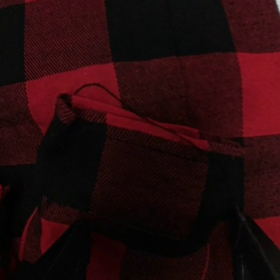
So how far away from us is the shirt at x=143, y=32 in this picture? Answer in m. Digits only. 0.103
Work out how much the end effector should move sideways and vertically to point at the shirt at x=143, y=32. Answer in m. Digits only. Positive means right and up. -0.004, +0.072
